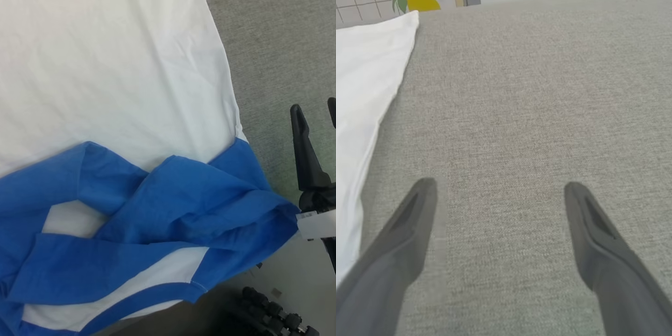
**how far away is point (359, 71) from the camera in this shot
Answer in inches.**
9.2 in.

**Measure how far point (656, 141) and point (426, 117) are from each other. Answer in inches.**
5.2 in.

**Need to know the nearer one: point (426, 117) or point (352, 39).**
Point (426, 117).

